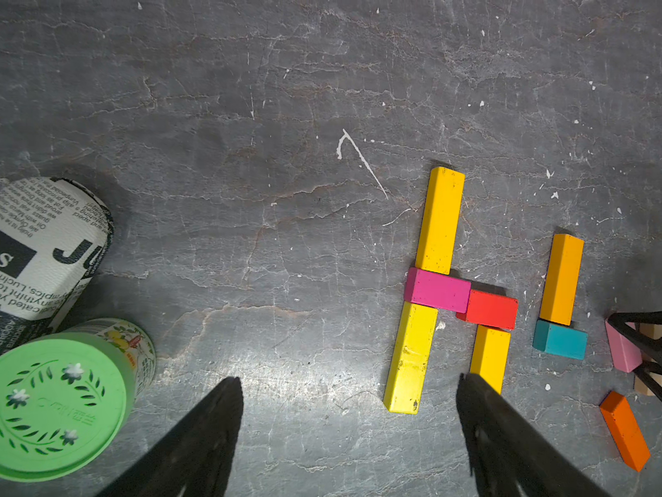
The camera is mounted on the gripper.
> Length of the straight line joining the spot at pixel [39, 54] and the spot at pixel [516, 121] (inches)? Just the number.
15.9
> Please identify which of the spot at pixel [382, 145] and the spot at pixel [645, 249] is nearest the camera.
spot at pixel [382, 145]
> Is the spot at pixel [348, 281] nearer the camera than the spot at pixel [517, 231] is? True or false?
True.
